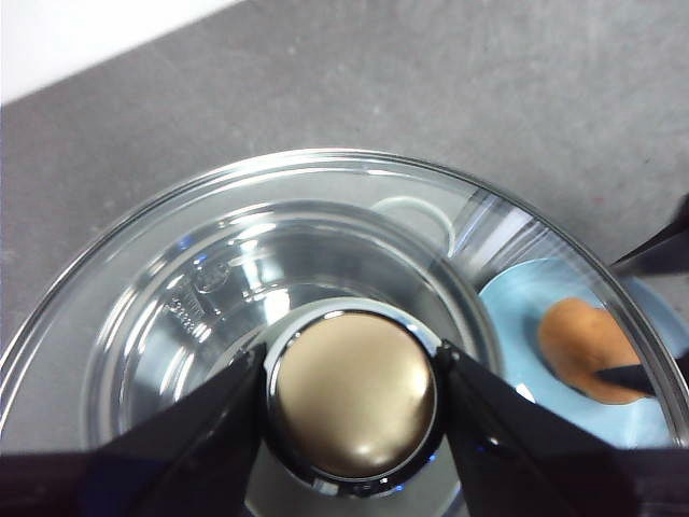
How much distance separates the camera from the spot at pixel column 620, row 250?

49.5cm from the camera.

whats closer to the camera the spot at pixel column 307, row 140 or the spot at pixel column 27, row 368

I'd say the spot at pixel column 27, row 368.

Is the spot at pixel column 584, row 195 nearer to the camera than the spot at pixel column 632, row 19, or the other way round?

The closer one is the spot at pixel column 584, row 195.

